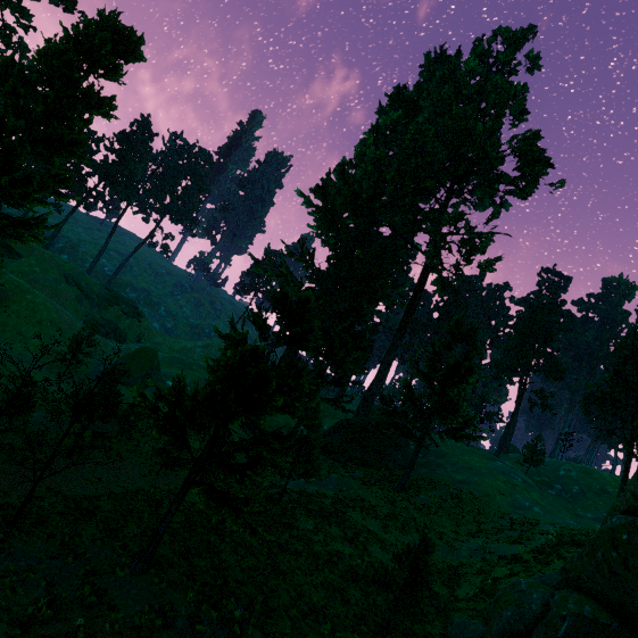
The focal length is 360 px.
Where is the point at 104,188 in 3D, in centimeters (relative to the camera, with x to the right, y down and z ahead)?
(-3678, -2227, 6088)

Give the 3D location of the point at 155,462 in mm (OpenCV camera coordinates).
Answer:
(-12147, 10584, 26224)

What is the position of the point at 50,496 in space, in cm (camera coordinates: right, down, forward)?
(-1273, 840, 1658)

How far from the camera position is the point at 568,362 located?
7534cm

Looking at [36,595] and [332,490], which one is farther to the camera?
[332,490]

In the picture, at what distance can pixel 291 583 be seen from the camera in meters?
13.5

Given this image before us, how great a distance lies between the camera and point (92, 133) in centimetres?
6348

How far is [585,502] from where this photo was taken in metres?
48.3

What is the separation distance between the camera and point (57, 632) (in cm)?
939

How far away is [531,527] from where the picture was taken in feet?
92.8

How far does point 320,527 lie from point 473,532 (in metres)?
14.5

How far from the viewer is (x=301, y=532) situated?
18.8 metres

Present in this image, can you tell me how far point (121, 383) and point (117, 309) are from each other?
29589 mm

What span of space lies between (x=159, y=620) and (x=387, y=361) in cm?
3577

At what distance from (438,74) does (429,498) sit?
50.7 metres

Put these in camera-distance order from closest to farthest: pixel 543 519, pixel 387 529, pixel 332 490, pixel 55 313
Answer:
pixel 387 529 → pixel 332 490 → pixel 543 519 → pixel 55 313

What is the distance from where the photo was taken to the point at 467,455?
148 feet

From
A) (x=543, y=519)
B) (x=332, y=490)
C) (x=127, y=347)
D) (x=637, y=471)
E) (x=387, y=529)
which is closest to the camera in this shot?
(x=637, y=471)

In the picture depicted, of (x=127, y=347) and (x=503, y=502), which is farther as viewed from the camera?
(x=127, y=347)

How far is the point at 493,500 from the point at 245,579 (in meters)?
29.0

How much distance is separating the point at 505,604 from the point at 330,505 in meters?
12.8

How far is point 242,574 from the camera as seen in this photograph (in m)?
13.5

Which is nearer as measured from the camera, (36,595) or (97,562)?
(36,595)
